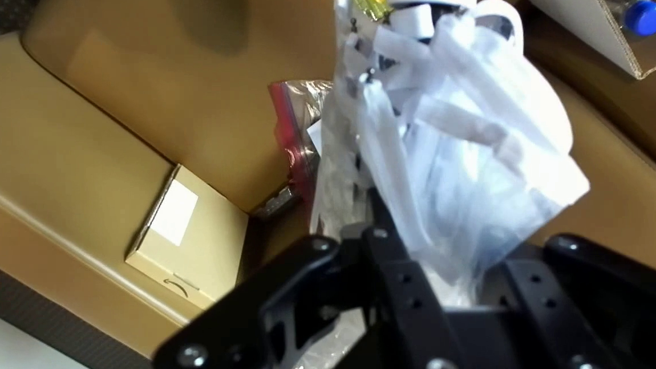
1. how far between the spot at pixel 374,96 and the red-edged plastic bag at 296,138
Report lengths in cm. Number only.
54.7
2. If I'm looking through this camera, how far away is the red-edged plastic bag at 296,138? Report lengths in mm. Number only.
690
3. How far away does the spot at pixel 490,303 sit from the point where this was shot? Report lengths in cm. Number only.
11.4
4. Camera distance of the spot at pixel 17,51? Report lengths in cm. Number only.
64.8
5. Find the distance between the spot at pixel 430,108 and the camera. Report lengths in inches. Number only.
5.6
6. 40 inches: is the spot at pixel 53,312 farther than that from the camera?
yes
